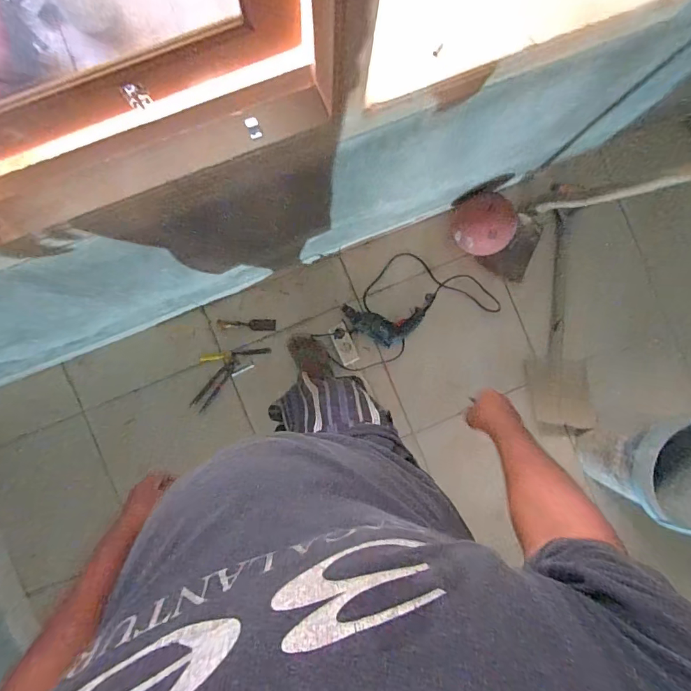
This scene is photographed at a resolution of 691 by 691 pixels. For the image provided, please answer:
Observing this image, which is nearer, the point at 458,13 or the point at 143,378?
the point at 458,13

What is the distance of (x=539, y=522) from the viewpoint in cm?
44.3

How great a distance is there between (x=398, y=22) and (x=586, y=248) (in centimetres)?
115.1

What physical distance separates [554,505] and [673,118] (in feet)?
5.90

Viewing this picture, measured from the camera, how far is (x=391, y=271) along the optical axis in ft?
4.72

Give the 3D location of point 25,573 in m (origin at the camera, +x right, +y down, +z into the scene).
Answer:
(-1.019, 0.726, 1.335)

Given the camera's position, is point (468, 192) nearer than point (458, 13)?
No

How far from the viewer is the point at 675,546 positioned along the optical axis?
4.321ft

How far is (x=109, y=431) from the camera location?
1434 mm

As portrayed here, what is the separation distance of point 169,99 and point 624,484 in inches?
58.65

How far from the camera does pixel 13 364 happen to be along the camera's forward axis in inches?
48.32

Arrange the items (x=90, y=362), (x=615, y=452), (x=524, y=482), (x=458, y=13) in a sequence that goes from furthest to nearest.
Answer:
(x=90, y=362) > (x=615, y=452) > (x=458, y=13) > (x=524, y=482)

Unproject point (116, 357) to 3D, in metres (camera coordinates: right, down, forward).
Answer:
(-0.779, 0.040, 1.428)

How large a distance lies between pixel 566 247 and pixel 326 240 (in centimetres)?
89.2

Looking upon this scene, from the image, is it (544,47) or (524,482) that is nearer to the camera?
(524,482)

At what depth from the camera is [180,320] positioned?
4.643 ft

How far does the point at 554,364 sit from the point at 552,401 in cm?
13.2

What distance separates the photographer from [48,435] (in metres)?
1.40

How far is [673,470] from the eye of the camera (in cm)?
127.4

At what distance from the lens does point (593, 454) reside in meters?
1.39

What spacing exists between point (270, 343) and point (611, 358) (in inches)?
45.43

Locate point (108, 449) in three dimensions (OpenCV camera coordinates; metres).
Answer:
(-0.814, 0.357, 1.436)

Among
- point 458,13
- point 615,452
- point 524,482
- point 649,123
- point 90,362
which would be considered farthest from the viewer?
point 649,123
